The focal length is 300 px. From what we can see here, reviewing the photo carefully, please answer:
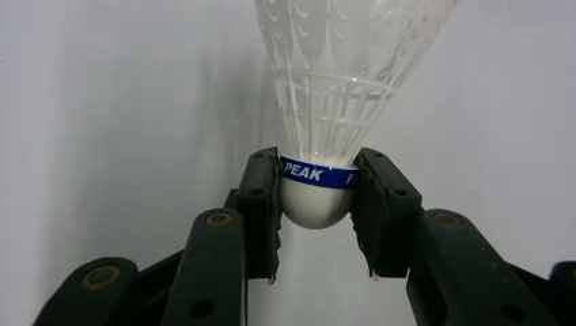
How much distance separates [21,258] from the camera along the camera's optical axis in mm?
142

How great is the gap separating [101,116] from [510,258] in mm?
236

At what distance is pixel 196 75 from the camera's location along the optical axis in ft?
0.497

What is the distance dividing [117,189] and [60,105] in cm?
5.0

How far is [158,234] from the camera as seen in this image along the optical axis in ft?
0.488

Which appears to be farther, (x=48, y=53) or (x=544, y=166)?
(x=544, y=166)

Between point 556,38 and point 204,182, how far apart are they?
21.6 centimetres

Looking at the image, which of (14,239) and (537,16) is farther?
(537,16)

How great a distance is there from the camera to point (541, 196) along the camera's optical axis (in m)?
0.170

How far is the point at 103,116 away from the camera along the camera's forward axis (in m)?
0.147

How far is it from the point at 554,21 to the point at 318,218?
19.4 centimetres

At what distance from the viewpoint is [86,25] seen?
146 millimetres

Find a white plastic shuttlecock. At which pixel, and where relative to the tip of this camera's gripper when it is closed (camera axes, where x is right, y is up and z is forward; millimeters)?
[325,102], offset (-1, 16, -41)

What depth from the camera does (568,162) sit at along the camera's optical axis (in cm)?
17.2

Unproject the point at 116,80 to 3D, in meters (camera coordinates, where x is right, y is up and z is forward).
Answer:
(-0.087, 0.042, 0.148)

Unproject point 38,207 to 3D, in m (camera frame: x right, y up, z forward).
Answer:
(-0.122, -0.021, 0.143)

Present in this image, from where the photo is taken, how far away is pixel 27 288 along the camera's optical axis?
142mm
